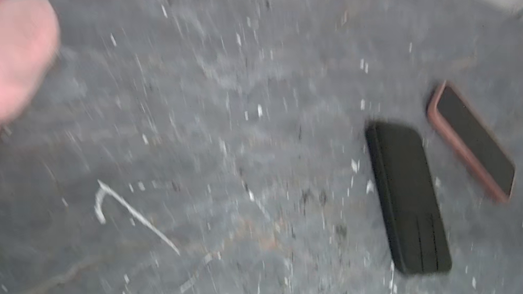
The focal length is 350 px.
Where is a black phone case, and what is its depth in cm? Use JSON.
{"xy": [417, 238], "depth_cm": 34.7}
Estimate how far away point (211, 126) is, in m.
0.289
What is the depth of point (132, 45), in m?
0.280
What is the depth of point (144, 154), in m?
0.257
